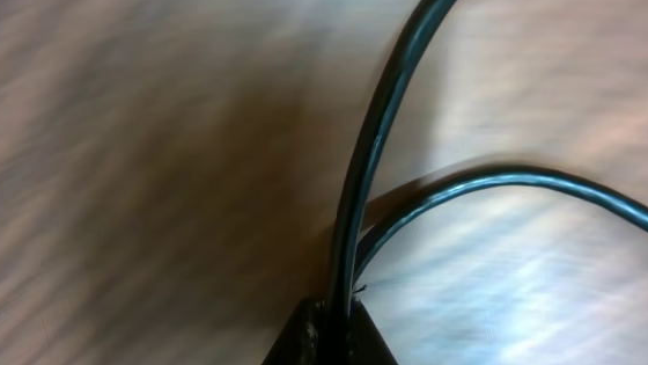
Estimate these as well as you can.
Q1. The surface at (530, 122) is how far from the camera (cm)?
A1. around 8.5 centimetres

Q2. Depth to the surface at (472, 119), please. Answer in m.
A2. around 0.085 metres

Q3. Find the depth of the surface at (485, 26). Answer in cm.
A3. around 8.0 centimetres

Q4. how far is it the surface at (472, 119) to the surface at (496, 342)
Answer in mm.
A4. around 61 millimetres

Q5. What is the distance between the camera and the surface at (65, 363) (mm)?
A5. around 103 millimetres

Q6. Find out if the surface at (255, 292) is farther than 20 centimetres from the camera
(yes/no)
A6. no

